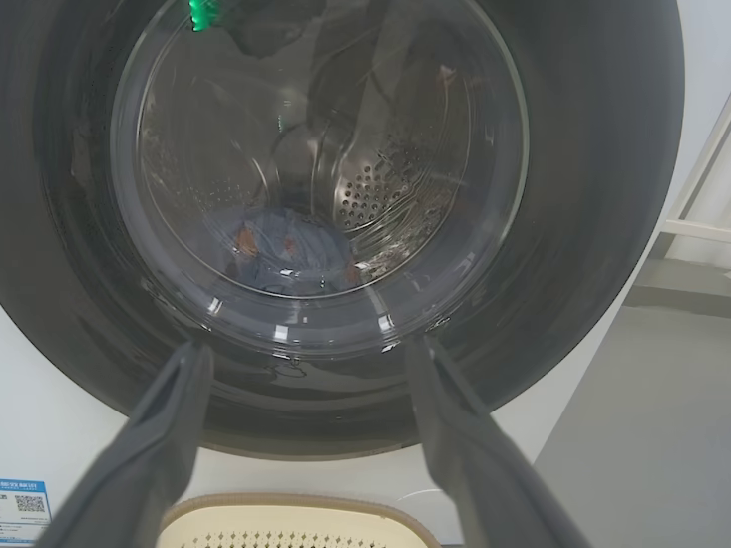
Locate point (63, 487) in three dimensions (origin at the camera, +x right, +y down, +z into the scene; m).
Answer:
(-0.290, 0.207, 0.443)

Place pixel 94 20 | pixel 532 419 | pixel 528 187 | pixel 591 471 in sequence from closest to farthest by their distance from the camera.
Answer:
1. pixel 94 20
2. pixel 528 187
3. pixel 532 419
4. pixel 591 471

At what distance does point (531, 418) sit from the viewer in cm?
50.6

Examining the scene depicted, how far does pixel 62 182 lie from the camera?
29.2cm

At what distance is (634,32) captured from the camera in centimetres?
28.8

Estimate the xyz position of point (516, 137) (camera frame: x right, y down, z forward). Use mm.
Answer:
(102, -93, 339)

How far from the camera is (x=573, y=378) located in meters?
0.487

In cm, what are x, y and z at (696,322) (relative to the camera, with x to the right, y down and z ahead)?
(85.5, 12.5, 132.4)

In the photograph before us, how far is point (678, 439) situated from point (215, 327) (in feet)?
2.863

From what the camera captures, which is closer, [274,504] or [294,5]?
[294,5]

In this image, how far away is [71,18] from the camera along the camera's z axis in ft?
0.801

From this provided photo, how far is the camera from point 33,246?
293mm

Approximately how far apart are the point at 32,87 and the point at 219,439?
0.288 m

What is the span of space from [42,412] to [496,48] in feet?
1.490

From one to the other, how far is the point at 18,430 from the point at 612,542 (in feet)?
2.360

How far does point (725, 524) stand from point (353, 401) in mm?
683

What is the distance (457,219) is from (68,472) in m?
0.424

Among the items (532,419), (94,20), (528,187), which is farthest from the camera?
(532,419)

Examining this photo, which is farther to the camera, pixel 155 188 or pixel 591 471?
pixel 591 471

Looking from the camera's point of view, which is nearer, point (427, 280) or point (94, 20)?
point (94, 20)

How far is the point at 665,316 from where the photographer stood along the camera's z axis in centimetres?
132.8

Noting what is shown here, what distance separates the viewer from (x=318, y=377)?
39.6 centimetres

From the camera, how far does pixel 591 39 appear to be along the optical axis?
11.54 inches
